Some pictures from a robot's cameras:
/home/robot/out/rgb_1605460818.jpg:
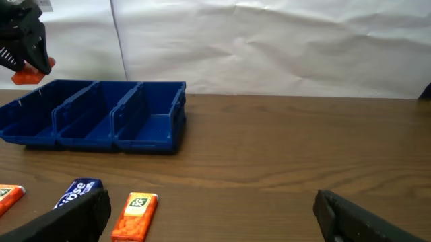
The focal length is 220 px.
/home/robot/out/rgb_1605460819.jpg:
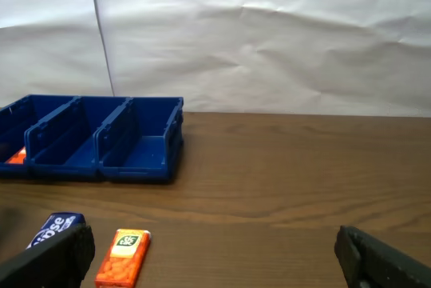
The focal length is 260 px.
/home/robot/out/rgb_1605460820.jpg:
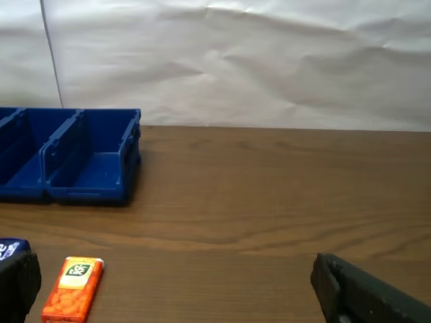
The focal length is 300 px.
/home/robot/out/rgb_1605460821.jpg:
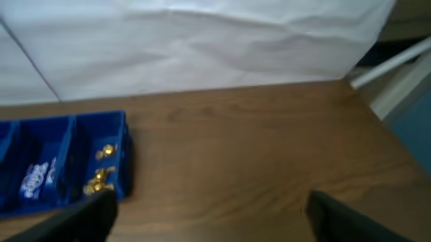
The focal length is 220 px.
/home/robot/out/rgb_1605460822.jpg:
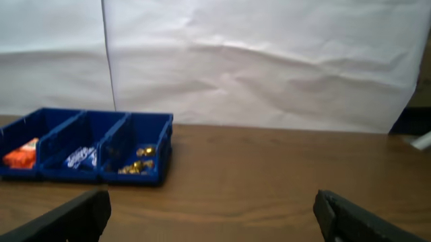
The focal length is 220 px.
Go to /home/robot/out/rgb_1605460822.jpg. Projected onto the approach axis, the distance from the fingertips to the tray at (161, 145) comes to 249 millimetres.
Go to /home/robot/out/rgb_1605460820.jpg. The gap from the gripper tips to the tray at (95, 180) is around 359 millimetres.
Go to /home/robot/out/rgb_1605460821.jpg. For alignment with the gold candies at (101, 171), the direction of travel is left.
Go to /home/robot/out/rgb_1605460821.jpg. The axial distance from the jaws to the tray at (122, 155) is 246 millimetres.
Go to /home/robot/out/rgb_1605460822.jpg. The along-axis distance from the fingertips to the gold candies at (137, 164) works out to 253 millimetres.
